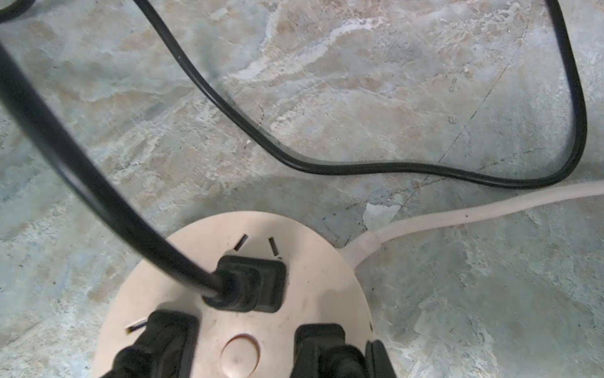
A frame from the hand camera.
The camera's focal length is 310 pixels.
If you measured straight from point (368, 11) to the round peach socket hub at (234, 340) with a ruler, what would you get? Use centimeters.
17.9 cm

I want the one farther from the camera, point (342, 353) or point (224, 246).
point (224, 246)

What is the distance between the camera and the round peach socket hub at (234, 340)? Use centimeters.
12.4 cm

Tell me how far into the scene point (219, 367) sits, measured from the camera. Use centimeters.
12.4 cm

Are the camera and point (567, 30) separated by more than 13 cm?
yep

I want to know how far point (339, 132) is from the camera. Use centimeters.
17.1 cm

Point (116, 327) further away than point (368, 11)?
nope

